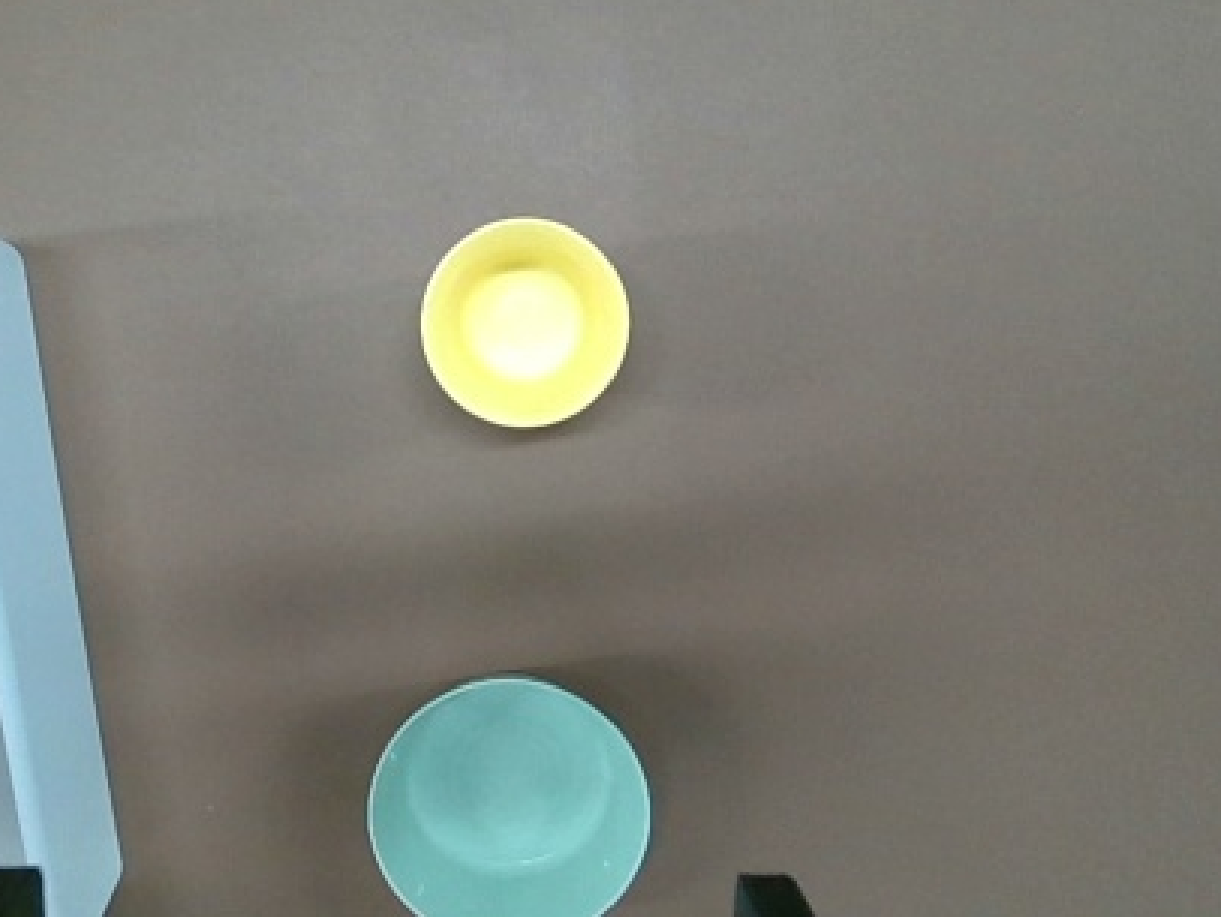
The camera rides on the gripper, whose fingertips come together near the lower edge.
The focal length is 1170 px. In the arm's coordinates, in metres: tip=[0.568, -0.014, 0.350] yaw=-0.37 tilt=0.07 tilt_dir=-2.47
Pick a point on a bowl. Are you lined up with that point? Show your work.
Bowl: pixel (506, 810)
Where the gripper would land: (474, 473)
Offset right in the picture: about 0.012 m
Offset up in the picture: about -0.161 m
Picture right, in the arm's axes = (cos(yaw), sin(yaw)) = (cos(-0.37), sin(-0.37)) = (0.932, -0.362)
Picture up, in the arm's axes = (-sin(yaw), cos(yaw)) = (0.362, 0.932)
Move = offset right * picture right + offset up * picture up = 0.012 * (0.932, -0.362) + (-0.161) * (0.362, 0.932) = (-0.047, -0.154) m
Goal = tip + move = (0.568, -0.014) + (-0.047, -0.154) = (0.521, -0.168) m
Distance to move = sqrt((-0.047)^2 + (-0.154)^2) = 0.161 m
Lined up (within 0.02 m)? 0.161 >= 0.02, so no
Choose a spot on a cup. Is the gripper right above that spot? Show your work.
Cup: pixel (524, 323)
Where the gripper would land: (474, 473)
Offset right in the picture: about 0.023 m
Offset up in the picture: about 0.067 m
Picture right, in the arm's axes = (cos(yaw), sin(yaw)) = (cos(-0.37), sin(-0.37)) = (0.932, -0.362)
Picture up, in the arm's axes = (-sin(yaw), cos(yaw)) = (0.362, 0.932)
Move = offset right * picture right + offset up * picture up = 0.023 * (0.932, -0.362) + 0.067 * (0.362, 0.932) = (0.046, 0.054) m
Goal = tip + move = (0.568, -0.014) + (0.046, 0.054) = (0.614, 0.040) m
Distance to move = sqrt(0.046^2 + 0.054^2) = 0.071 m
Lined up (within 0.02 m)? 0.071 >= 0.02, so no
